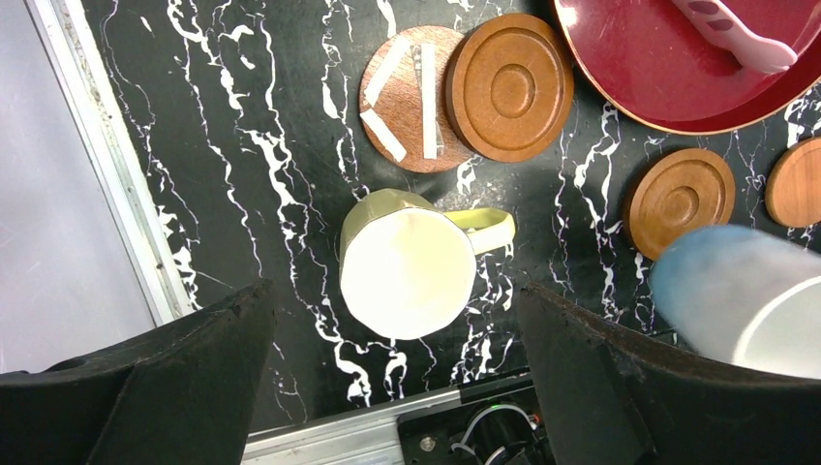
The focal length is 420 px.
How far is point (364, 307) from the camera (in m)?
0.251
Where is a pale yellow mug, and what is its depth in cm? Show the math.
Location: (411, 246)
Opposite edges: (408, 339), (433, 205)
Apparent size = sqrt((433 - 408)**2 + (339 - 205)**2) = 136 px
Real size ~ 8.6 cm
Depth = focal length * real size / apparent size = 420 * 8.6 / 136 = 26.6 cm
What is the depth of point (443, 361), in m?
0.407
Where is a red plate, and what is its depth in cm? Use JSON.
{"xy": [677, 82], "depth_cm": 35.7}
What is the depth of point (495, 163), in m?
0.356
